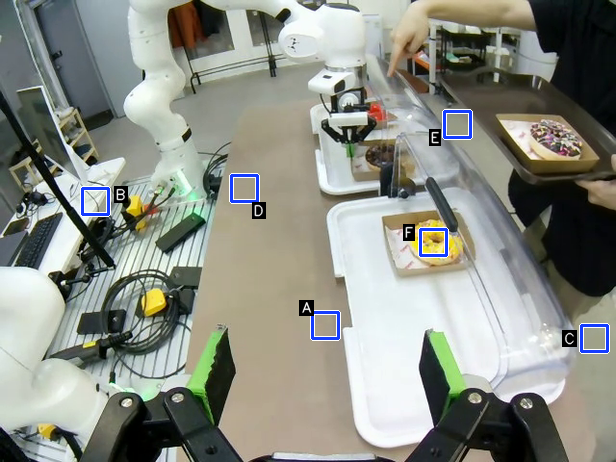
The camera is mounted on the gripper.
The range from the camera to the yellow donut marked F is 576 millimeters.
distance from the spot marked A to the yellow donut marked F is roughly 234 millimeters
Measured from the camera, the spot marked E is 2620 millimeters away.
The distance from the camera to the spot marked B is 1029 millimeters.
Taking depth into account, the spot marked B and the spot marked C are 2166 millimeters apart.
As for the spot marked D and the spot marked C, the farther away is the spot marked C.
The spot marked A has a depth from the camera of 531 millimeters.
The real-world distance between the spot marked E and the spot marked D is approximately 2427 millimeters.
